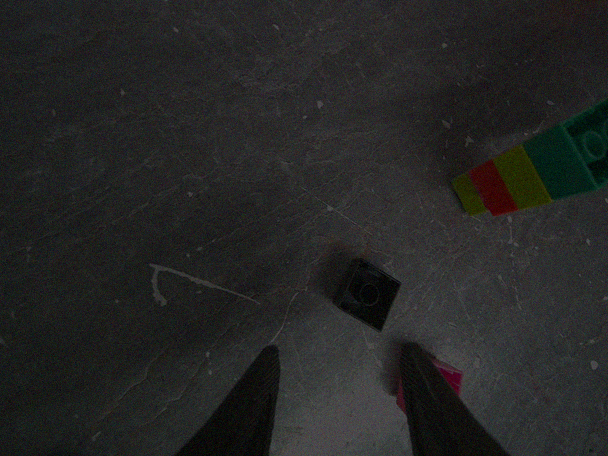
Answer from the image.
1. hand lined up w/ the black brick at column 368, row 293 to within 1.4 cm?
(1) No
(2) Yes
1
